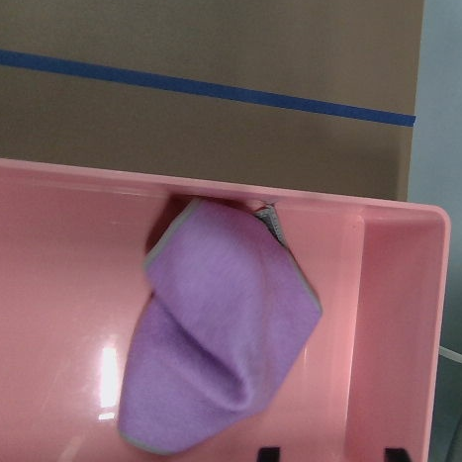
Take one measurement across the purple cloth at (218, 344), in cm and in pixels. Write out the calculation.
Physical size ≈ 11.4 cm
Endpoints: (149, 304), (281, 382)
Size in the image = √((281 - 149)² + (382 - 304)²) = 153 px
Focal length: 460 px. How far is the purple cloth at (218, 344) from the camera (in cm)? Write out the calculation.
Depth = focal length × physical size / size in the image = 460 × 11.4 / 153 = 34.3 cm
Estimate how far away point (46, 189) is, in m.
0.32
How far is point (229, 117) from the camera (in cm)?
35.5
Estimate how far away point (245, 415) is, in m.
0.34
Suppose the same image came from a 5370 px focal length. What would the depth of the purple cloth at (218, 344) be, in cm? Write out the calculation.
Depth = focal length × physical size / size in the image = 5370 × 11.4 / 153 = 400.1 cm
